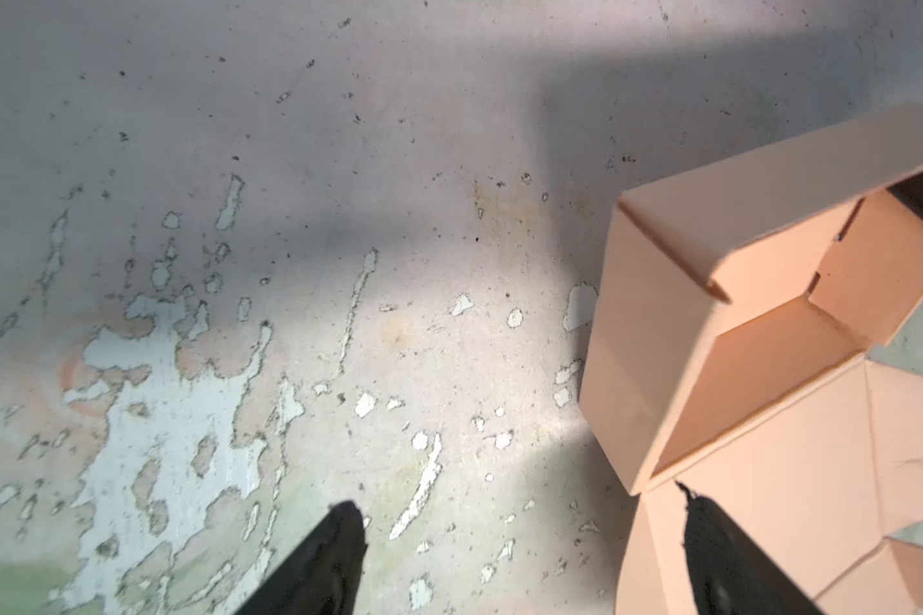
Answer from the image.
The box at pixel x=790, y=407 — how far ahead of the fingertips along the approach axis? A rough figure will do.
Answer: Roughly 7 cm ahead of the tips.
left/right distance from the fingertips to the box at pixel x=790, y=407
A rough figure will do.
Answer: Looks like 11 cm to the right.
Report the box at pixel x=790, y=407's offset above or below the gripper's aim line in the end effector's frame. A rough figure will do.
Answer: Move the gripper 4 cm down.
